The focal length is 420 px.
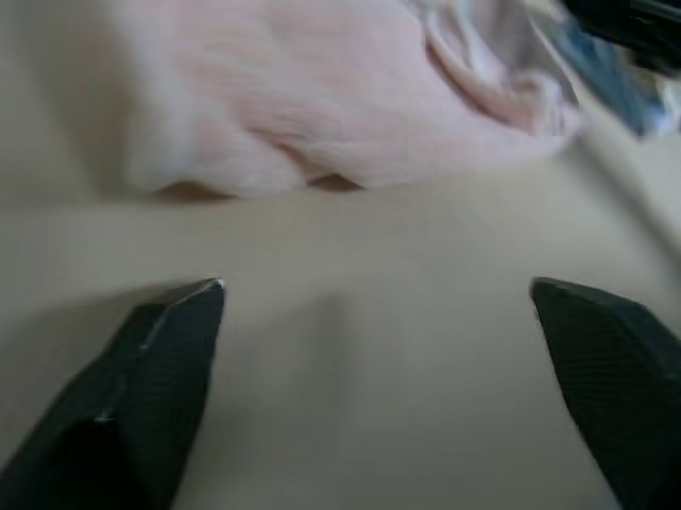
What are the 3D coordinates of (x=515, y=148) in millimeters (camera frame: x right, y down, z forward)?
(101, -63, 241)

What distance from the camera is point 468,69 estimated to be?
0.768 feet

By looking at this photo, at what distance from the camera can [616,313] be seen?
0.072 meters

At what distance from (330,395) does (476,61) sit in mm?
221

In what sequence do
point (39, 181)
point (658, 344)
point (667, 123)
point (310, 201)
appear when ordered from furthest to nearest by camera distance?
point (667, 123) → point (310, 201) → point (39, 181) → point (658, 344)

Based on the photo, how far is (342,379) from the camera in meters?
0.113

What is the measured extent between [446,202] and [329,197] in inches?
2.42

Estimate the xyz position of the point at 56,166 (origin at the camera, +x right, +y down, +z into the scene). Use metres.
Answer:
(-0.070, -0.022, 0.102)

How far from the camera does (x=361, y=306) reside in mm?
130

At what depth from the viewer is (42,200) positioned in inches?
3.83

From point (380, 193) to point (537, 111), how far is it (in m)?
0.140

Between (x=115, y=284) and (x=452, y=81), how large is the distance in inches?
8.04

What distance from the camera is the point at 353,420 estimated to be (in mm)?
108

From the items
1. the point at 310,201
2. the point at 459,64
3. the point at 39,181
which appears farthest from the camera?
the point at 459,64

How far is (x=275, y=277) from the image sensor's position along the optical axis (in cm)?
11.9

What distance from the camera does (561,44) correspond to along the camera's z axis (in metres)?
0.459

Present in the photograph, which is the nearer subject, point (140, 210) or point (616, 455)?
point (616, 455)

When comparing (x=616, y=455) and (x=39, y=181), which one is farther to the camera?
(x=39, y=181)

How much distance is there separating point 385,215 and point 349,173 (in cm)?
2.0

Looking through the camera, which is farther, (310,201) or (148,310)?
(310,201)

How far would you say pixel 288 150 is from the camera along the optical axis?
0.136 m

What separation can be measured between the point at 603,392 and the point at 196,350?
2.90 inches

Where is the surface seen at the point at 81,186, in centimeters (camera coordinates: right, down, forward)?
(-6.4, -1.7, 10.2)
